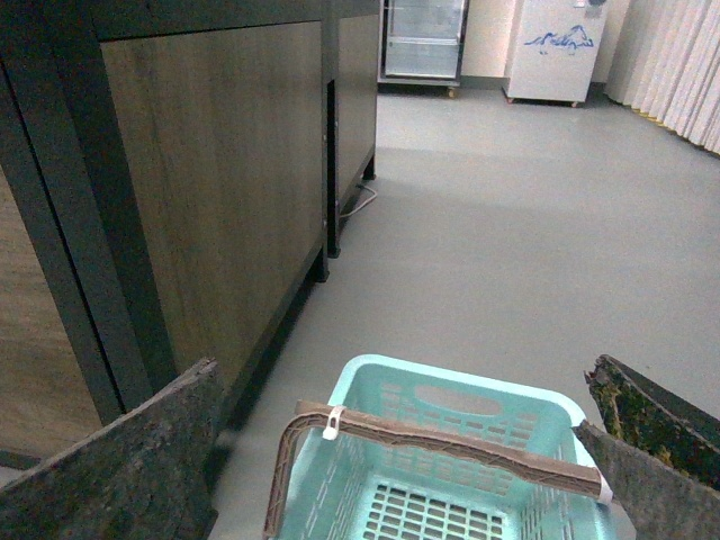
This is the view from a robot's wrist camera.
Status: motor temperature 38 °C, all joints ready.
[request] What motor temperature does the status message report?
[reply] 38 °C
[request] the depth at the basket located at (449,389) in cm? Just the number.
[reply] 55.4
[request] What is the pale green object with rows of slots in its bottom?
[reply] It is a plastic basket with a brown handle.
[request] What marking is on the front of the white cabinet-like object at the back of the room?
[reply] It has a blue drawing that looks like mountains.
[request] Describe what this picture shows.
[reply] A pale green basket with a brown handle sits on a grey floor between two dark gripper fingers, with wood-panelled units on the left and white appliances in the background.
